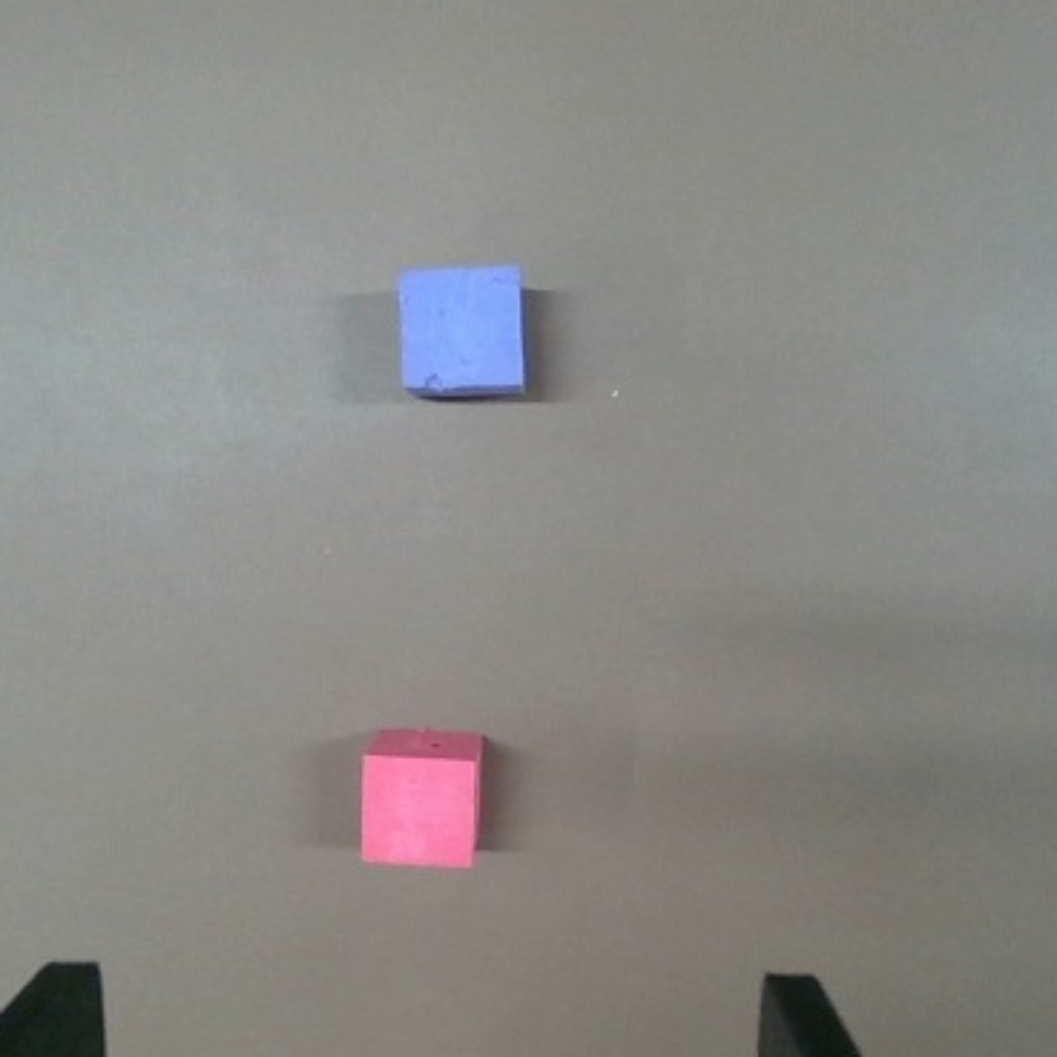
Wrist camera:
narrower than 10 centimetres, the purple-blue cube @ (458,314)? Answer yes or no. Yes
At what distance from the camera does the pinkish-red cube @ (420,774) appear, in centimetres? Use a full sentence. The camera is separated from the pinkish-red cube @ (420,774) by 58.6 centimetres.
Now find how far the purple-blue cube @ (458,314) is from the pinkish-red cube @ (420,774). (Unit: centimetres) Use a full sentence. The Euclidean distance from the pinkish-red cube @ (420,774) to the purple-blue cube @ (458,314) measures 23.7 centimetres.
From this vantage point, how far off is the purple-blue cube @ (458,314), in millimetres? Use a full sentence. Seen from the camera, the purple-blue cube @ (458,314) lies at a depth of 557 millimetres.
